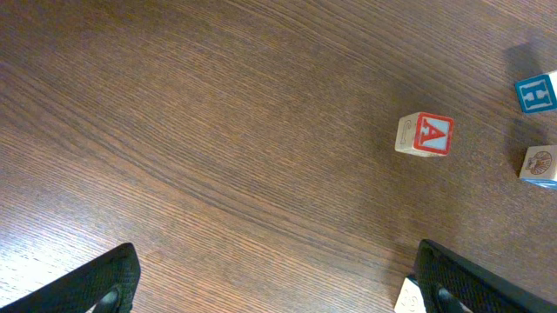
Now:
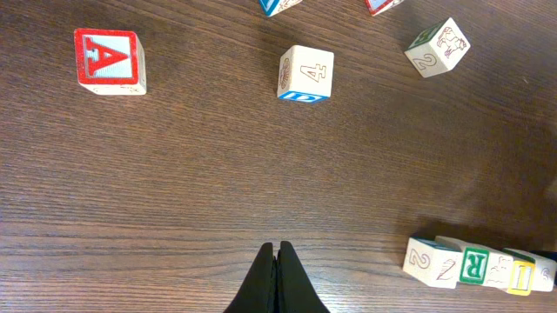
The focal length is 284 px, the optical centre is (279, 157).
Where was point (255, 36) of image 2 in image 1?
[510, 127]
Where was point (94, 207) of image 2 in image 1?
[372, 229]
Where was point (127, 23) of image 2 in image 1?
[424, 104]
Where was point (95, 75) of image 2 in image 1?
[423, 144]
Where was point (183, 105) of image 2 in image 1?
[447, 169]
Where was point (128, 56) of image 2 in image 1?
[445, 135]
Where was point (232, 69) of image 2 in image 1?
[488, 150]
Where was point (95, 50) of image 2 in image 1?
[427, 128]
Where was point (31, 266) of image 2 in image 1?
[326, 259]
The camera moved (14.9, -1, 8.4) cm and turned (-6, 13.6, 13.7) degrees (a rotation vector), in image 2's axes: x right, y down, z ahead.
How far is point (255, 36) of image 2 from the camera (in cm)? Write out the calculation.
Match in image 1: (510, 127)
Lens distortion: small
Without the rotation = (510, 127) rotated by (6, -13.6, -13.7) degrees = (404, 62)
Shift in x = 404 - 255 = 149 px
Pixels from centre = 404 - 279 = 125 px
Depth = (focal length * move right - pixels from centre * move ahead) / shift = (284 * 14.9 - 125 * 8.4) / 149 = (4231.6 - 1050) / 149 = 3181.6 / 149 = 21.4 cm
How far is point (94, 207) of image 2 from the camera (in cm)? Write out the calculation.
Match in image 1: (372, 229)
Lens distortion: small
Without the rotation = (372, 229) rotated by (6, -13.6, -13.7) degrees = (311, 181)
Shift in x = 311 - 94 = 217 px
Pixels from centre = 311 - 279 = 32 px
Depth = (focal length * move right - pixels from centre * move ahead) / shift = (284 * 14.9 - 32 * 8.4) / 217 = (4231.6 - 268.8) / 217 = 3962.8 / 217 = 18.3 cm
